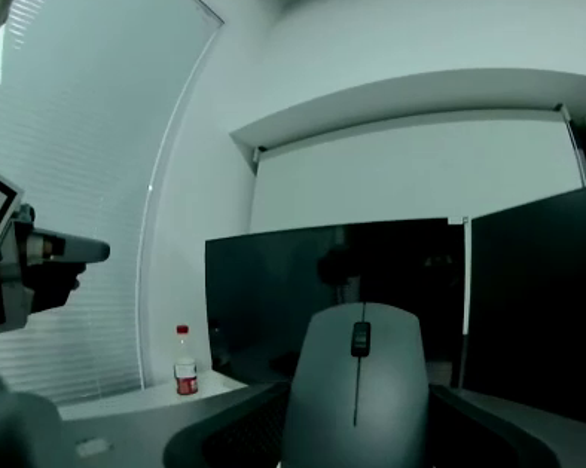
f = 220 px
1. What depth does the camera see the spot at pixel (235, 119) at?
Roughly 1.060 m.
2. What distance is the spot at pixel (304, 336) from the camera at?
Estimated at 0.402 m.
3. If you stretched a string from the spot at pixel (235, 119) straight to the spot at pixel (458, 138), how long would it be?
Roughly 0.934 m.
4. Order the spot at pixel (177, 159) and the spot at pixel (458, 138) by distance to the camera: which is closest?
Should be the spot at pixel (458, 138).
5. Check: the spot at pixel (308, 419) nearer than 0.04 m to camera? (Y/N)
N
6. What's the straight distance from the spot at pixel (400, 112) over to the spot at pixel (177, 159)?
That's roughly 0.831 m.
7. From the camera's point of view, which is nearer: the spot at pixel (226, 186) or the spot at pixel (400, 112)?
The closer one is the spot at pixel (400, 112).
